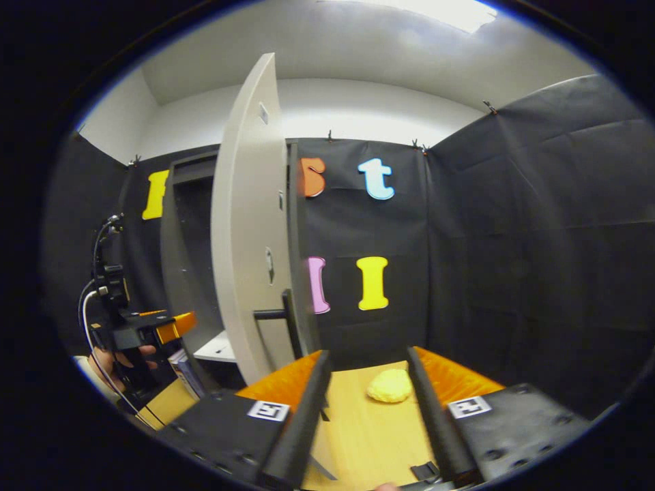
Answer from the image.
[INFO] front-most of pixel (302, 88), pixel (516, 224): Pixel (516, 224).
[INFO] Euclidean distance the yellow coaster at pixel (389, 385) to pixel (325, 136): 49.5 in.
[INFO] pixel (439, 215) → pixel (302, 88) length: 53.3 in.
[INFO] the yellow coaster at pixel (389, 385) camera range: 21.3 in.
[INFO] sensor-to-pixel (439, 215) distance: 37.1 in.
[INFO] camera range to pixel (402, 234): 39.4 in.
